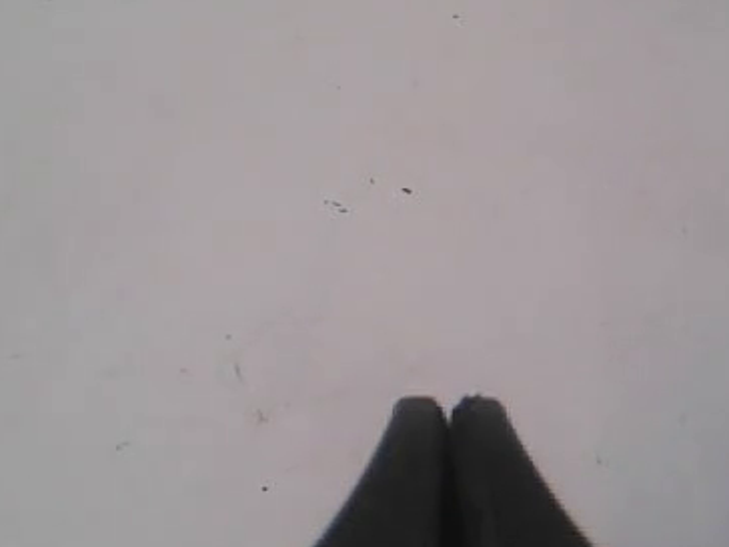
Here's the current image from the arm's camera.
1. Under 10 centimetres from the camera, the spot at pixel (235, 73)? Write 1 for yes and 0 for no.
0
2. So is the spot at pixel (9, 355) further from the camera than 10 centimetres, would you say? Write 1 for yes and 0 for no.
1
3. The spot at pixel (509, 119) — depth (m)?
0.331 metres
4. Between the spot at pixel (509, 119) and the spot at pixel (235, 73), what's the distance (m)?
0.099 metres
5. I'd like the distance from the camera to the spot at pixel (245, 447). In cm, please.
25.1 centimetres
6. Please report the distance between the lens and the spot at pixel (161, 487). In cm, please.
24.6 centimetres
